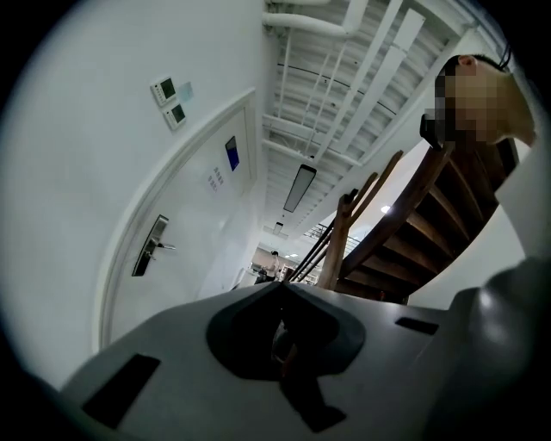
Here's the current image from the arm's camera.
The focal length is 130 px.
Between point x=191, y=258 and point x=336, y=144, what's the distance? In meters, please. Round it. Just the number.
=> 1.60
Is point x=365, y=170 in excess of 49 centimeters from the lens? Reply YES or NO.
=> YES
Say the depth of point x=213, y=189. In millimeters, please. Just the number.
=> 872
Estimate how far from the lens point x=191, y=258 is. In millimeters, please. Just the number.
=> 905
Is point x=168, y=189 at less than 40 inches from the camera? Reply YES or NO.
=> YES
